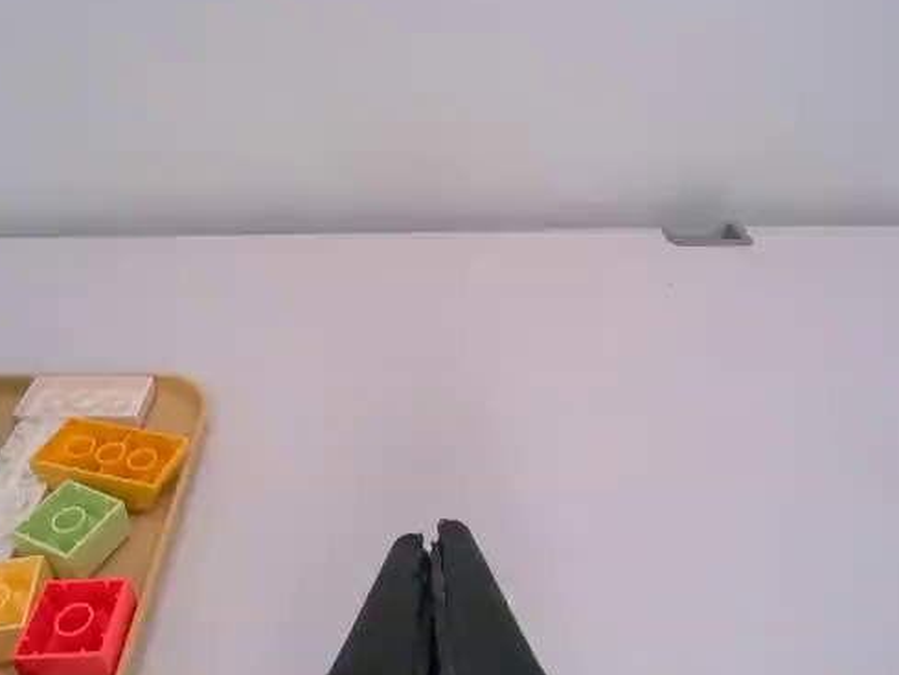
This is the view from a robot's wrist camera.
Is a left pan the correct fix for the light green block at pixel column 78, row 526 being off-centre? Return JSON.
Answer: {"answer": "yes"}
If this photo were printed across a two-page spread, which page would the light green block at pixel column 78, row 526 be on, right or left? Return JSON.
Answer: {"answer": "left"}
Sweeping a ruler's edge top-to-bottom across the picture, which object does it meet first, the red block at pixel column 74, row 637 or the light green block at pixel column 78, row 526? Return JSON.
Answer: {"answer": "the light green block"}
